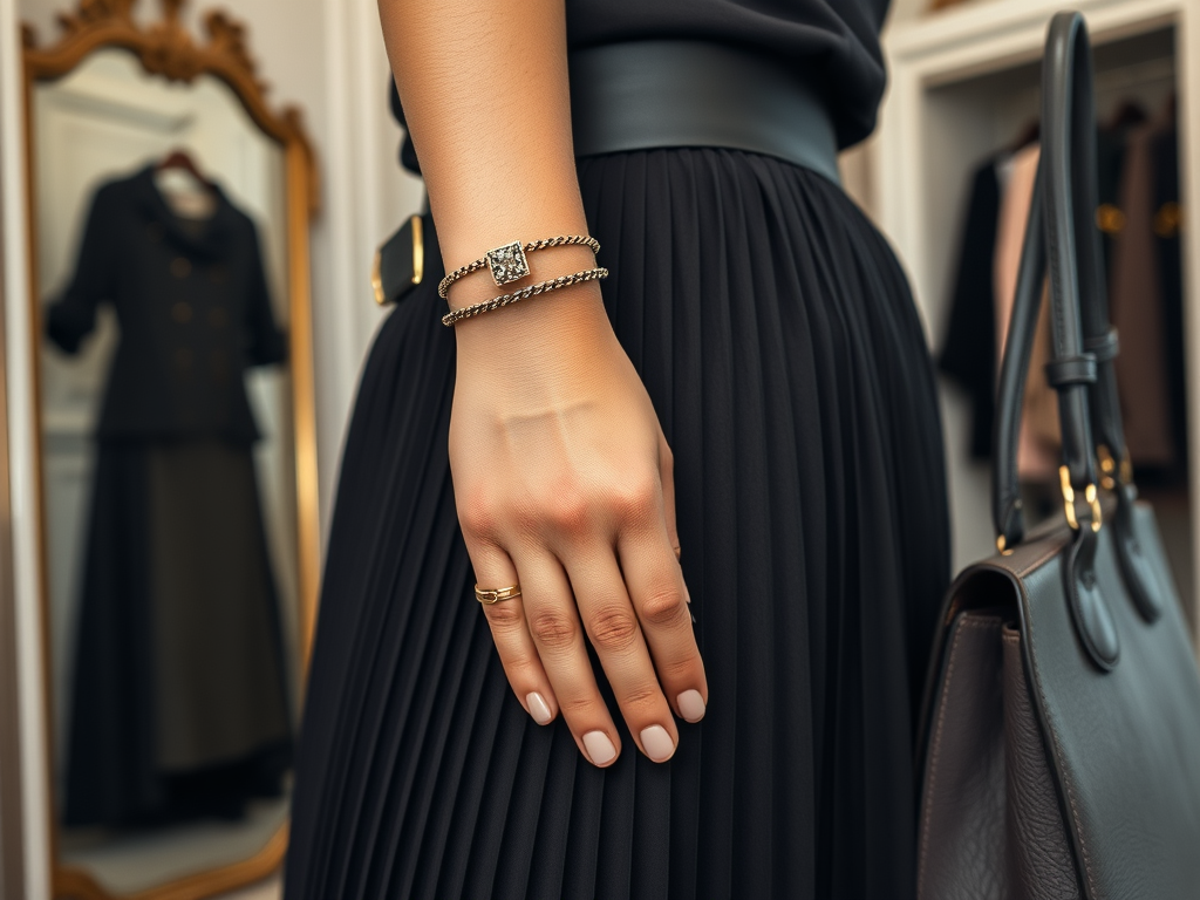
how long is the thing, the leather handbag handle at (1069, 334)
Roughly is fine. approximately 10 inches
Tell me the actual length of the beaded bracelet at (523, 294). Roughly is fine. approximately 2 inches
